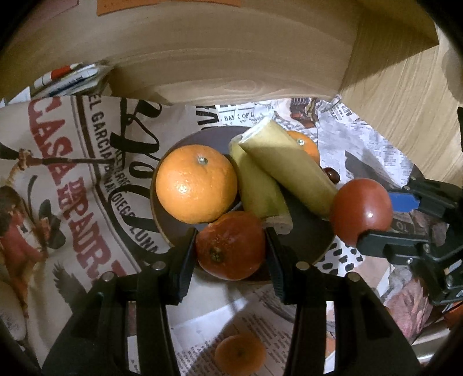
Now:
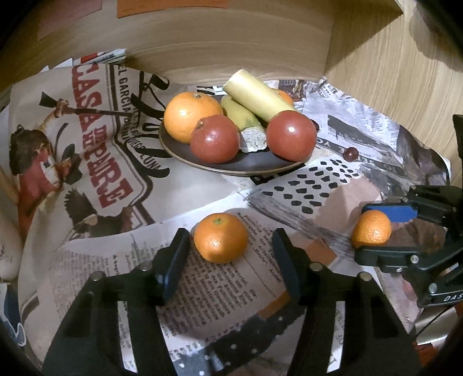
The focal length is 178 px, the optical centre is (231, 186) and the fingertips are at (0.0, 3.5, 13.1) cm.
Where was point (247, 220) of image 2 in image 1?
[262, 323]
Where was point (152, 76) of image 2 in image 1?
[138, 103]
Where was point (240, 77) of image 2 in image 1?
[265, 135]
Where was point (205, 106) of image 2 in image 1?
[215, 179]
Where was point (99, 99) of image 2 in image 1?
[68, 146]
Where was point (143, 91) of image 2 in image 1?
[126, 125]
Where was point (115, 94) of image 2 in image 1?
[88, 137]
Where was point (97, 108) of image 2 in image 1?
[68, 156]
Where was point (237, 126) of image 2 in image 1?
[257, 216]
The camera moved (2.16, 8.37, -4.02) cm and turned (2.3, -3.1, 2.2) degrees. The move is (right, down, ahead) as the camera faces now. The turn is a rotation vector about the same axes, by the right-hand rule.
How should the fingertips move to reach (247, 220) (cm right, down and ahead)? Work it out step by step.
In image 1: (262, 323)
Lens distortion: too large to triangulate
Depth ~ 14.1 cm
Right of the camera = (x - centre x) * depth / focal length = (247 - 231) * 14.1 / 178 = 1.3 cm
Down from the camera = (y - centre y) * depth / focal length = (220 - 186) * 14.1 / 178 = 2.7 cm
Offset = (right, down, depth) - fingertips = (1.3, 2.7, 14.1) - (0.0, 3.5, 13.1) = (1.3, -0.8, 1.0) cm
Between the fingers? maybe
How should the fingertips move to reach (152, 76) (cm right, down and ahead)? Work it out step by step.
In image 1: (138, 103)
Lens distortion: too large to triangulate
Depth ~ 21.1 cm
Right of the camera ~ -12.0 cm
Down from the camera ~ -16.6 cm
Offset = (right, down, depth) - fingertips = (-12.0, -16.6, 21.1) - (0.0, 3.5, 13.1) = (-12.0, -20.1, 8.0) cm
Between the fingers? no
